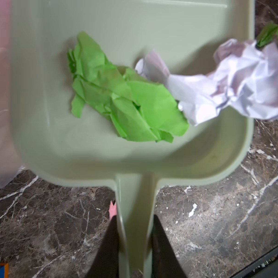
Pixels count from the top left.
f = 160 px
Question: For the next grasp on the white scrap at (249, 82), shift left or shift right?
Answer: right

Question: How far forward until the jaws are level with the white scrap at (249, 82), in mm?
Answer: about 15 millimetres

